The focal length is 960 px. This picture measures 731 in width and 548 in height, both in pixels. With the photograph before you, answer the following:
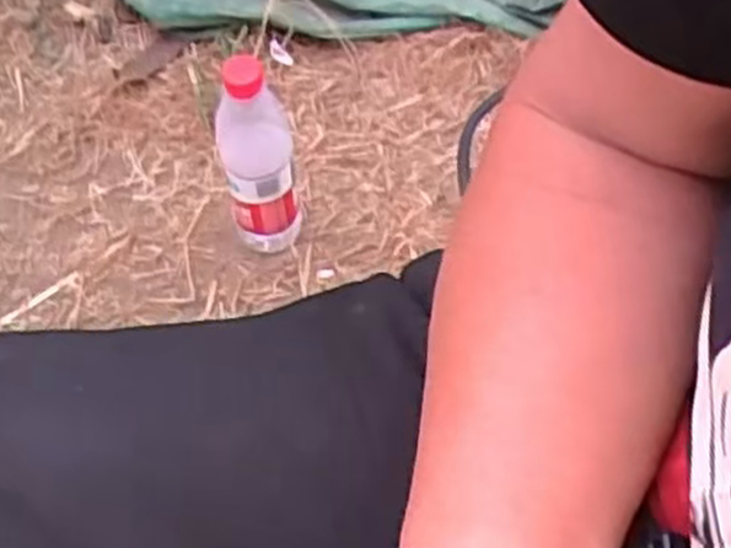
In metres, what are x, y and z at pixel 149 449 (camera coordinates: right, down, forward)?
(-0.069, 0.056, 0.305)

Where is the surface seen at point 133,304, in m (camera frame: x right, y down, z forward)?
(-0.224, 0.029, 0.920)

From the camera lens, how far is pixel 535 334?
0.978 feet

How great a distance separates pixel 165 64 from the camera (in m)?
1.047

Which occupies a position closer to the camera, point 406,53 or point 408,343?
point 408,343

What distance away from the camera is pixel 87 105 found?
1.041 meters

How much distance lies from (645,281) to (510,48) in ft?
2.502

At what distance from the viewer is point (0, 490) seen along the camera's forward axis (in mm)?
287

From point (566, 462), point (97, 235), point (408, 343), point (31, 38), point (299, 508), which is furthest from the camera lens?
point (31, 38)

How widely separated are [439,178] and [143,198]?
305mm

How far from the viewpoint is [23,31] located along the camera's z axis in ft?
3.663

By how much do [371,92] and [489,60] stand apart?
0.420 feet

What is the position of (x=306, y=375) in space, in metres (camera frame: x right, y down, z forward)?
(-0.021, 0.036, 0.337)

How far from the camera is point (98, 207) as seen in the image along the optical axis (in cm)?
98.2

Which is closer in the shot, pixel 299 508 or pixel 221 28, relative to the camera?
pixel 299 508

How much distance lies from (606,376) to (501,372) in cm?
3.1

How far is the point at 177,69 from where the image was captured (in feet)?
3.415

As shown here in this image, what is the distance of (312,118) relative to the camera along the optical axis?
1.009m

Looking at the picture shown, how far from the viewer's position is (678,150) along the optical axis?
306mm

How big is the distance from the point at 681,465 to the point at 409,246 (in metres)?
0.609

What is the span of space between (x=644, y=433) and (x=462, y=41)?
31.57 inches

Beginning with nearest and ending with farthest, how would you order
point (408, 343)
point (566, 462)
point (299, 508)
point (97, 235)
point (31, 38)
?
point (566, 462), point (299, 508), point (408, 343), point (97, 235), point (31, 38)

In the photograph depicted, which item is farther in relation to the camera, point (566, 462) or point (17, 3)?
point (17, 3)
